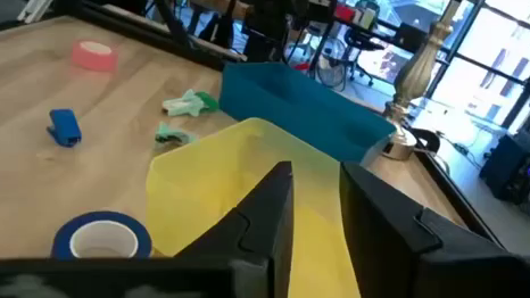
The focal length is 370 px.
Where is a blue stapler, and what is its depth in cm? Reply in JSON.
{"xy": [65, 131], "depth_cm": 35.3}
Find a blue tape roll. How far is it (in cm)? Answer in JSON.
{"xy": [115, 218], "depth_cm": 27.2}
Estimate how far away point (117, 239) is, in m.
0.272
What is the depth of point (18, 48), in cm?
49.9
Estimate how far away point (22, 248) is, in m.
0.249
